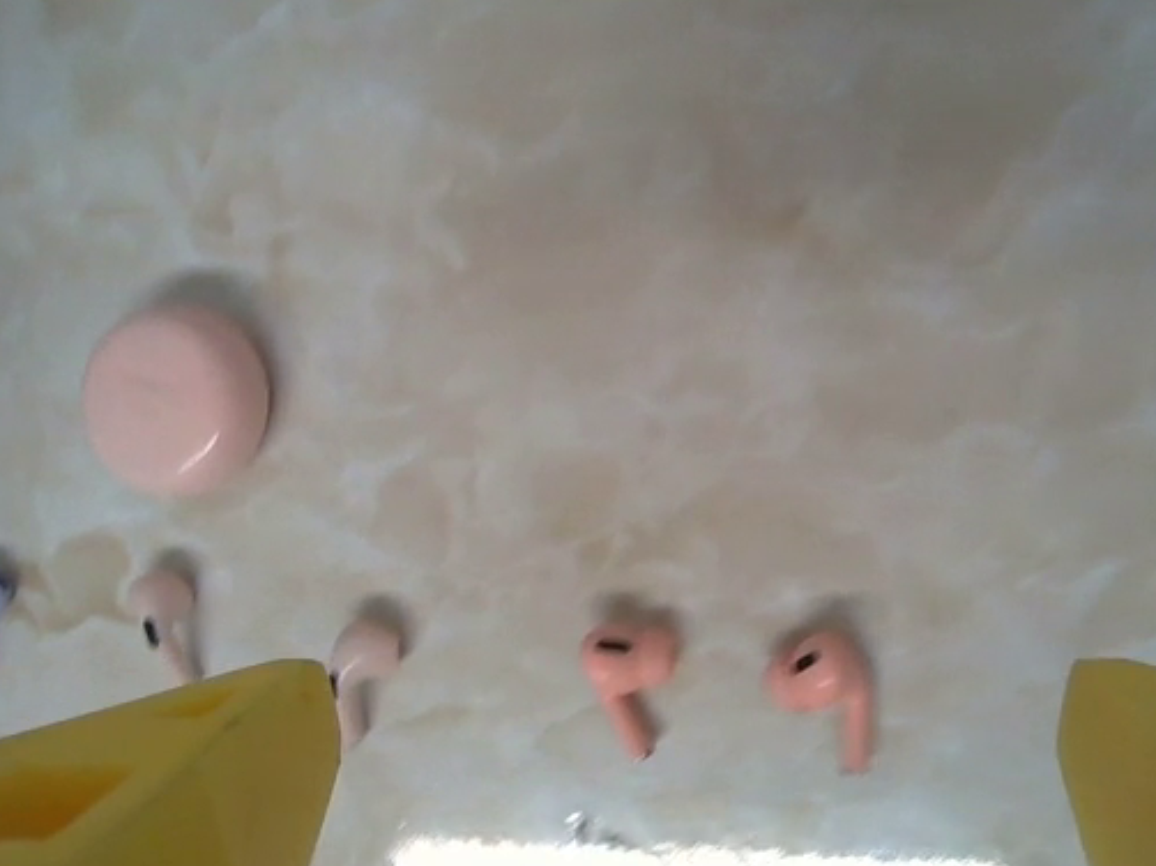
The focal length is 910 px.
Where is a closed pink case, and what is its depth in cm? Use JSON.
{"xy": [173, 401], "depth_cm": 22.3}
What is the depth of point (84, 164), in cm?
25.5
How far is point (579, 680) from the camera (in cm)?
22.0
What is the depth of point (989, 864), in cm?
19.8
